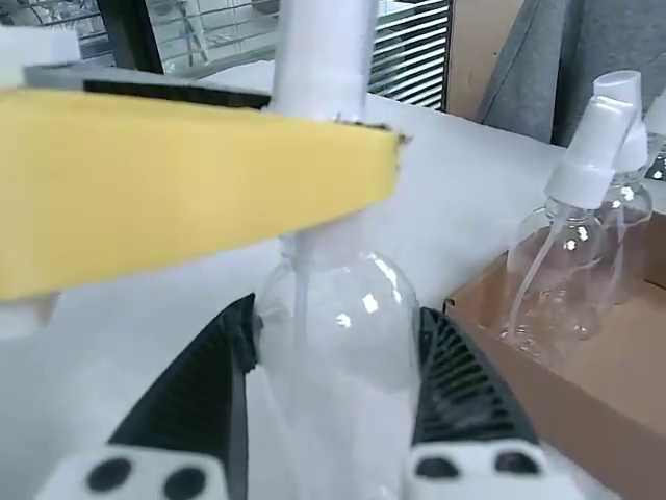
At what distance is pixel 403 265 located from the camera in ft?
1.19

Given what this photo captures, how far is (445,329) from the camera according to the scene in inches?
4.69

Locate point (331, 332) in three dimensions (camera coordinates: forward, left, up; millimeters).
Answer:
(118, 3, -21)

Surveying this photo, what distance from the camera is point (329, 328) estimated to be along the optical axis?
0.12 meters

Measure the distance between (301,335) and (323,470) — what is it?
0.04m

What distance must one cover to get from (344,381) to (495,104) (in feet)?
1.63

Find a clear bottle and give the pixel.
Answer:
(339, 323)

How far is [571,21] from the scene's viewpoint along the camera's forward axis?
0.44 m

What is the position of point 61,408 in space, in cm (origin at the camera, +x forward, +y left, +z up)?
(26.7, 16.0, -9.0)

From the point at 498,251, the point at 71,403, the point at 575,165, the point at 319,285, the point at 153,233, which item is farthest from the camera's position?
the point at 498,251

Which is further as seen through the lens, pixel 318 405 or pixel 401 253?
pixel 401 253

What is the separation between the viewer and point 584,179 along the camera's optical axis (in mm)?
192

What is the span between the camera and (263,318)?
0.12m

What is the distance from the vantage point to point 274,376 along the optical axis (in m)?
0.13

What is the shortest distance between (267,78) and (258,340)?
0.60 meters

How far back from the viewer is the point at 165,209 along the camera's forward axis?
0.06 m

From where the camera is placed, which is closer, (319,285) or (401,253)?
(319,285)

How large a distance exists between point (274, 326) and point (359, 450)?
43 mm
